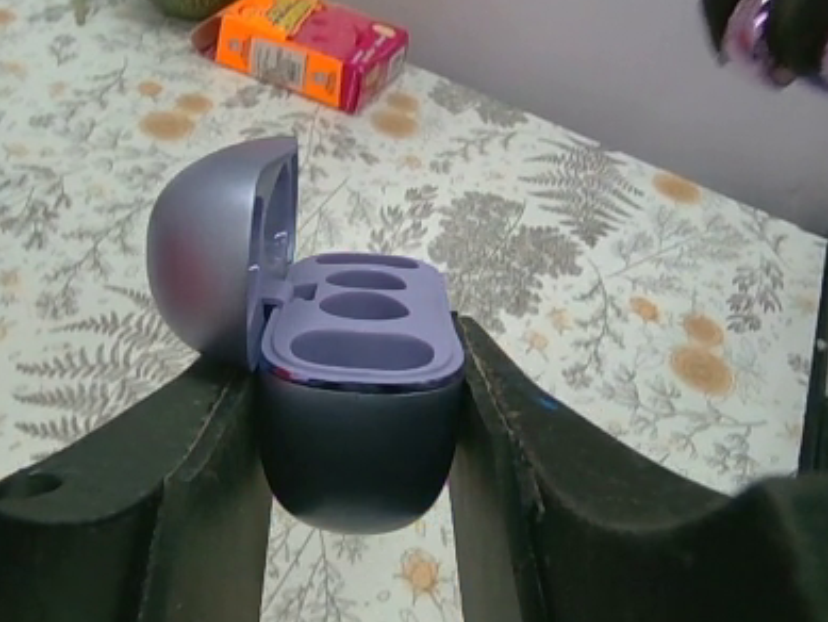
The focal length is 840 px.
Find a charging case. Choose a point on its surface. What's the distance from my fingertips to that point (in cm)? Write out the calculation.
Where the fingertips would meet: at (363, 330), depth ~ 14.9 cm
Charging case: at (348, 339), depth ~ 11.1 cm
Forward = object depth - fingertip depth = 11.1 - 14.9 = -3.8 cm
Right of the fingertips ~ -0.2 cm
Down from the fingertips ~ -0.3 cm
Distance = sqrt(forward**2 + right**2 + down**2) = sqrt((-3.8)**2 + (-0.2)**2 + (-0.3)**2) = 3.8 cm
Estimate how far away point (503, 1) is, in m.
0.757
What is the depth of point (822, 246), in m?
0.660
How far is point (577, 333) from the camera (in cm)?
51.9
